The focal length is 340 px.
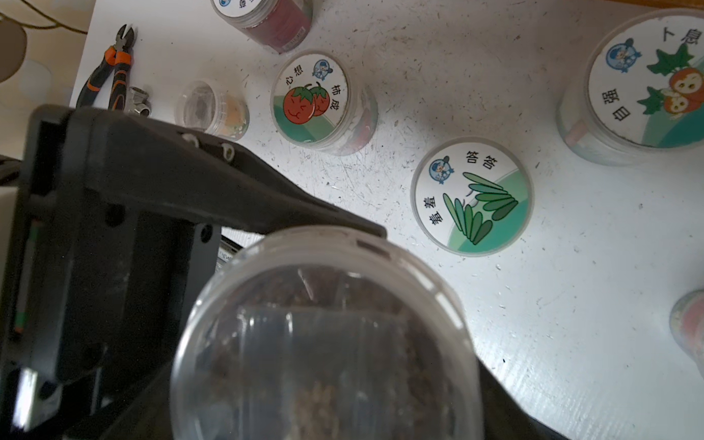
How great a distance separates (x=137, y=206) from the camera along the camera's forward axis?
0.089 m

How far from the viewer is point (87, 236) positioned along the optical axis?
88 millimetres

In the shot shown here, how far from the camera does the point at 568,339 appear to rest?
32.4 centimetres

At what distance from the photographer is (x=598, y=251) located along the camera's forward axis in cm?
31.3

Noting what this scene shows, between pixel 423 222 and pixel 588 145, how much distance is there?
0.444 ft

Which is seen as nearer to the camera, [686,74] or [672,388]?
[686,74]

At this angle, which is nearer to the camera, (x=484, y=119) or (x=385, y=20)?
(x=484, y=119)

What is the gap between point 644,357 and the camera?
1.015 feet

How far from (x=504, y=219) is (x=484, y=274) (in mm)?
102

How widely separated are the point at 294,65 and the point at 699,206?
33.8 cm

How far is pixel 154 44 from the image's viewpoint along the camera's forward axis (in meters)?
0.460

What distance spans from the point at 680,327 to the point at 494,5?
28.4cm

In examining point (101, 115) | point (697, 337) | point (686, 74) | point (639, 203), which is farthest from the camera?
point (639, 203)

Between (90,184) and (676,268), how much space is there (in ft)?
1.266

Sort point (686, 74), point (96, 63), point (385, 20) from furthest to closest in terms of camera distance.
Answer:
point (96, 63), point (385, 20), point (686, 74)

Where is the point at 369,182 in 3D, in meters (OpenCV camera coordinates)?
(0.017, -0.040, 0.370)

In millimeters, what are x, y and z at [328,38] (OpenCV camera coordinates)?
(-28, -197, 377)

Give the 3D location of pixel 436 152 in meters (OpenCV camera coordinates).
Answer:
(0.063, -0.049, 0.264)

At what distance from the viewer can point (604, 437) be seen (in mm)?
321

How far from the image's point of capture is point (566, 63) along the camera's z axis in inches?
12.19

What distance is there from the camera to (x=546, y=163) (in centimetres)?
32.0

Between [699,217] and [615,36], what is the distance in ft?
0.515
